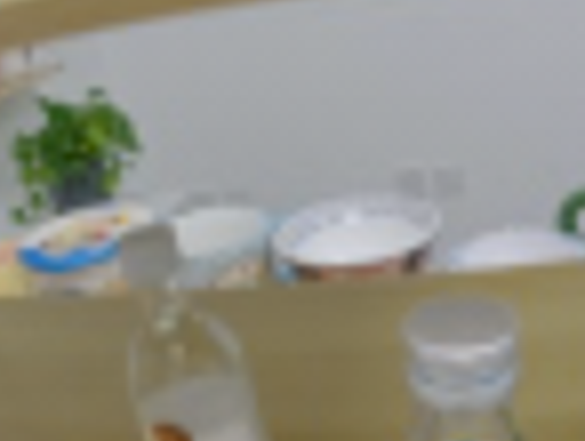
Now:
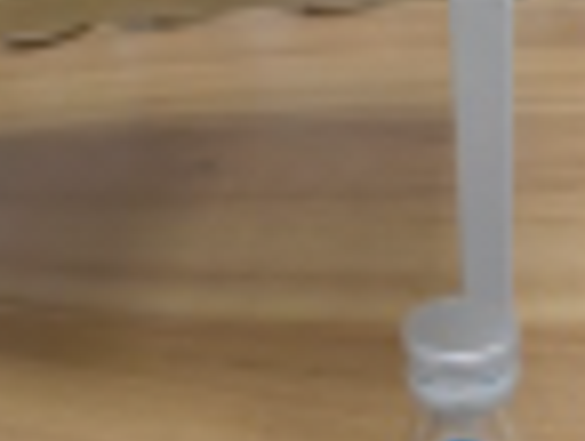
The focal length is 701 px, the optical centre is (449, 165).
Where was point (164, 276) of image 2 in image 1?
out of view
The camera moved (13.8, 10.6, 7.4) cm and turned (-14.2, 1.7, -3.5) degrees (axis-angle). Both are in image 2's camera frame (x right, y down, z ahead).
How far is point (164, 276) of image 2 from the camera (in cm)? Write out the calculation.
Match in image 1: out of view, so can't triangulate
Depth ≈ 29.0 cm
